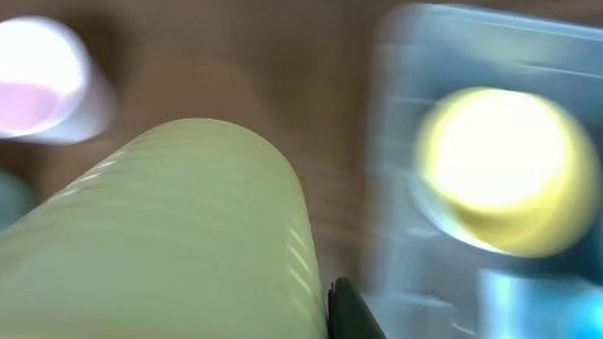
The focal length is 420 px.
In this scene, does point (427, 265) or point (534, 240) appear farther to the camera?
point (427, 265)

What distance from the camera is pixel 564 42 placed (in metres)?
0.392

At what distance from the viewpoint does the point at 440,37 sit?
0.383m

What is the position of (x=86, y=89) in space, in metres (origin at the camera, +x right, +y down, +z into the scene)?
(-0.148, -0.055, 0.285)

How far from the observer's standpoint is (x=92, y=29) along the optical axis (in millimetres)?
360

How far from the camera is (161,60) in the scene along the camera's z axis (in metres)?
0.362

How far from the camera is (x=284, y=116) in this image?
0.363m

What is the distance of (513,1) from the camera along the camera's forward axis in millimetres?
393

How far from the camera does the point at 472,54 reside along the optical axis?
383 mm

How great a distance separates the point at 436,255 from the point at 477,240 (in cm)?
5.7

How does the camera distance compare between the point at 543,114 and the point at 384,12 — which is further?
the point at 384,12

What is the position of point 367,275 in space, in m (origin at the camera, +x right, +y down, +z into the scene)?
(0.056, 0.090, 0.352)

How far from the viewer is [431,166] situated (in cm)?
30.6

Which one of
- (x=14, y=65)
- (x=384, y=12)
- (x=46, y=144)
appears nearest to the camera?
(x=14, y=65)

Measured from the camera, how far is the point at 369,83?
37.3 cm

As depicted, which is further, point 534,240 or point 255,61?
point 255,61

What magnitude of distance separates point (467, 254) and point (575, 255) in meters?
0.099

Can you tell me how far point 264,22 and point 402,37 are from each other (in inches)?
5.06

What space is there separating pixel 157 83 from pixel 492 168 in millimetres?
291

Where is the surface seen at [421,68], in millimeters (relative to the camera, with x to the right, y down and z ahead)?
(111, -94, 378)

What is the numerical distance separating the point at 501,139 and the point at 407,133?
0.079 metres

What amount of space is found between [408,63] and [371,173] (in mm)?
110

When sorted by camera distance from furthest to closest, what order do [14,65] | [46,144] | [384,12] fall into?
[384,12]
[46,144]
[14,65]
